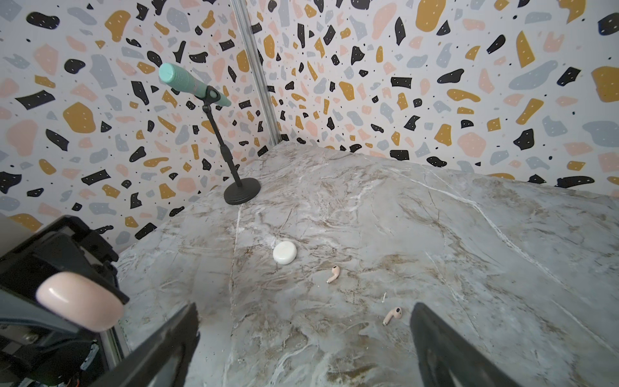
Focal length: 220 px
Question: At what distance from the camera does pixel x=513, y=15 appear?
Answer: About 38.8 centimeters

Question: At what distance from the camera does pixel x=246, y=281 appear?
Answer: About 42.9 centimeters

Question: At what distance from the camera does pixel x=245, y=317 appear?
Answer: About 37.3 centimeters

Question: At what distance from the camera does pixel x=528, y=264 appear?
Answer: About 34.4 centimeters

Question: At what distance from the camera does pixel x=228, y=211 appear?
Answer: About 62.4 centimeters

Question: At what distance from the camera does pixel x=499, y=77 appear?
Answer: About 44.1 centimeters

